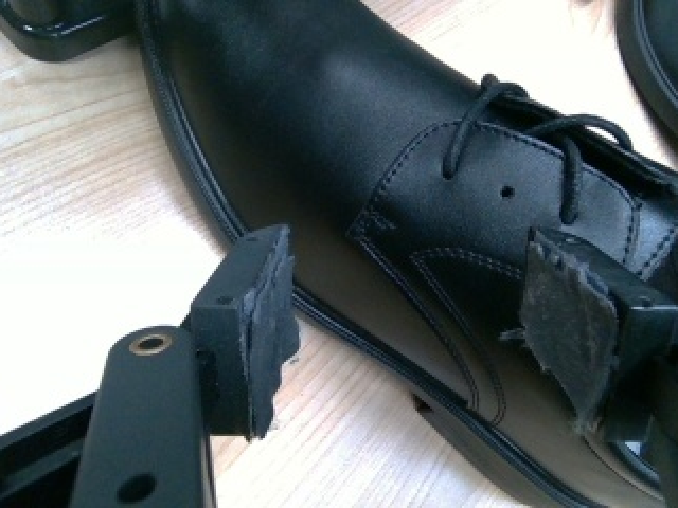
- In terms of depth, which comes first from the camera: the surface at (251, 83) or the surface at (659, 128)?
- The surface at (251, 83).
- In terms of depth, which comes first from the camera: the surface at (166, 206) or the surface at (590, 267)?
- The surface at (590, 267).
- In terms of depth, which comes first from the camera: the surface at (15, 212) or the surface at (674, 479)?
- The surface at (674, 479).
